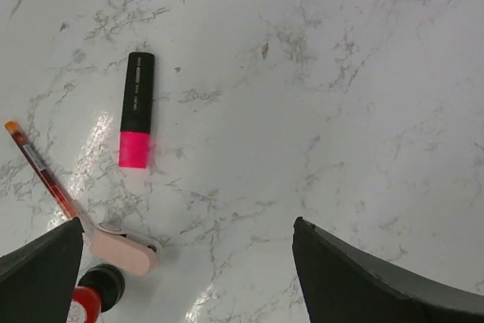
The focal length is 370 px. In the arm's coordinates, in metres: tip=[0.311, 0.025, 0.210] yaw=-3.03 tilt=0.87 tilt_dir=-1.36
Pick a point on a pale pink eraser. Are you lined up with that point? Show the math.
Pale pink eraser: pixel (121, 252)
Spot straight below the gripper: (210, 199)
Error right in the picture ≈ -0.075 m
Error up in the picture ≈ -0.044 m
Picture right, in the arm's axes = (cos(yaw), sin(yaw)) = (cos(-3.03), sin(-3.03)) = (-0.994, -0.111)
Picture up, in the arm's axes = (-sin(yaw), cos(yaw)) = (0.111, -0.994)
Move = error right × picture right + error up × picture up = -0.075 × (-0.994, -0.111) + (-0.044) × (0.111, -0.994) = (0.070, 0.052) m
Goal = tip + move = (0.311, 0.025) + (0.070, 0.052) = (0.381, 0.077) m
Length of the move = √(0.070² + 0.052²) = 0.087 m
Lined up (within 0.02 m)? 0.087 ≥ 0.02, so no
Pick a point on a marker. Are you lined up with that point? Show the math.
Marker: pixel (134, 148)
Spot straight below the gripper: (210, 199)
Error right in the picture ≈ -0.068 m
Error up in the picture ≈ 0.047 m
Picture right, in the arm's axes = (cos(yaw), sin(yaw)) = (cos(-3.03), sin(-3.03)) = (-0.994, -0.111)
Picture up, in the arm's axes = (-sin(yaw), cos(yaw)) = (0.111, -0.994)
Move = error right × picture right + error up × picture up = -0.068 × (-0.994, -0.111) + 0.047 × (0.111, -0.994) = (0.073, -0.039) m
Goal = tip + move = (0.311, 0.025) + (0.073, -0.039) = (0.384, -0.014) m
Length of the move = √(0.073² + (-0.039)²) = 0.083 m
Lined up (within 0.02 m)? 0.083 ≥ 0.02, so no
